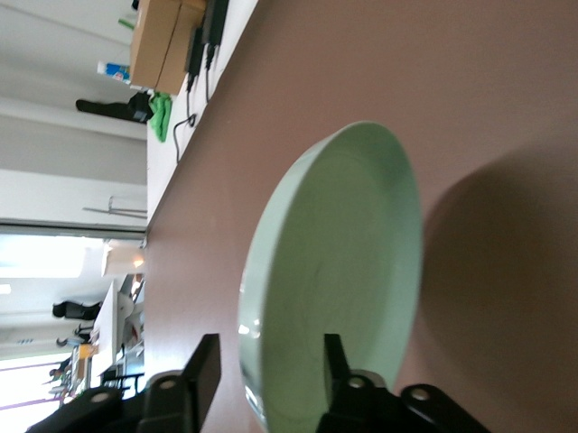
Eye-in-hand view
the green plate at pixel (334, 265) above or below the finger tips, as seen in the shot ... above
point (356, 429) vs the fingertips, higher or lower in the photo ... lower
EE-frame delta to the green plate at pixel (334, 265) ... right: 1.3 inches, up: 1.5 inches and forward: 0.8 inches
